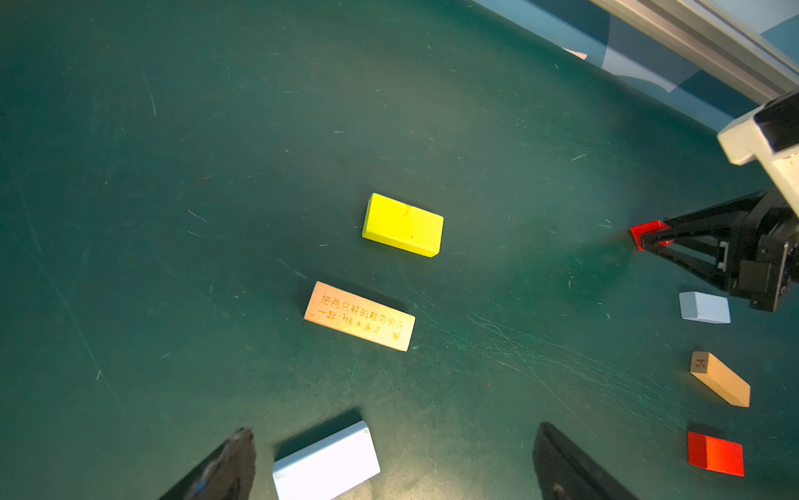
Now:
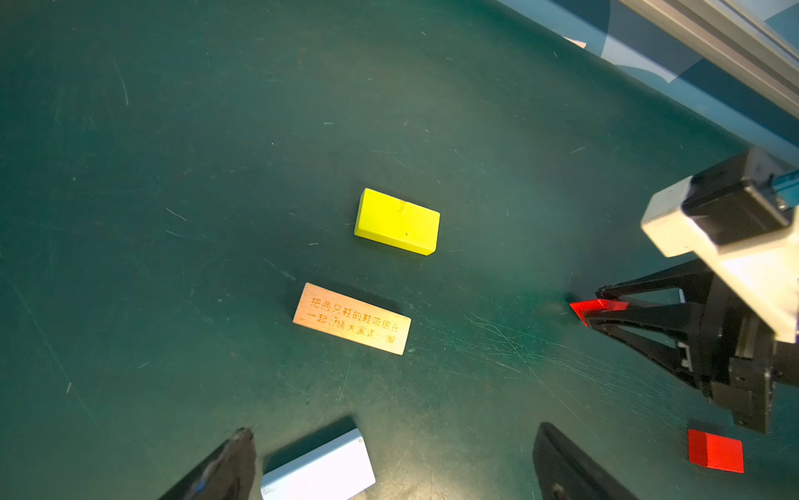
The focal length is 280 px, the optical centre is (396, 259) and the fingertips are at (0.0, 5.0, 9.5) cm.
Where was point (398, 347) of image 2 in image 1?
[403, 344]
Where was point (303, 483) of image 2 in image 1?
[312, 470]
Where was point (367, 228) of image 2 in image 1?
[374, 231]
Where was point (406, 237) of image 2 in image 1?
[411, 239]
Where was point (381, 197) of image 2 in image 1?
[388, 201]
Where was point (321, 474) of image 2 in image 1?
[329, 462]
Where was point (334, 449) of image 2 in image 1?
[341, 439]
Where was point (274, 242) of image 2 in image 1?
[287, 243]
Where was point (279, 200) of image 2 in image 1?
[292, 203]
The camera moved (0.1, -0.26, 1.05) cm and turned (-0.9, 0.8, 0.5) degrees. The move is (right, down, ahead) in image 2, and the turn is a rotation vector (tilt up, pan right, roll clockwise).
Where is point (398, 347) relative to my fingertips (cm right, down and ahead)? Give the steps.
Match in image 1: (403, 344)
Lens distortion: small
With the camera's turn undone = (403, 344) rotated by (0.9, -0.8, -0.5) degrees = (400, 339)
Shift in y = 339 − 347 = -8 px, too small to triangulate
Estimated depth ≈ 18.8 cm
Right of the camera ≈ 0.1 cm
Down from the camera ≈ 5.5 cm
From the fingertips = (right, down, depth) − fingertips = (0.1, 5.5, 18.8) − (0.0, 5.0, 9.5) = (0.1, 0.5, 9.3) cm
Between the fingers? no
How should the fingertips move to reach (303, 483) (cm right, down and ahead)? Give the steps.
Match in image 1: (312, 470)
Lens distortion: small
With the camera's turn undone = (312, 470) rotated by (0.9, -0.8, -0.5) degrees = (311, 465)
Shift in y = 465 − 483 = -18 px
Pixels from centre = 465 − 259 = 206 px
Depth = (focal length × move down − pixels from centre × move ahead) ÷ shift = (280 × (-0.26) − 206 × 1.05) ÷ (-18) = (-72.8 − 216.3) ÷ (-18) = -289.1 ÷ (-18) = 16.1 cm
Right of the camera ≈ -5.3 cm
Down from the camera ≈ 12.1 cm
From the fingertips = (right, down, depth) − fingertips = (-5.3, 12.1, 16.1) − (0.0, 5.0, 9.5) = (-5.3, 7.1, 6.6) cm
Between the fingers? no
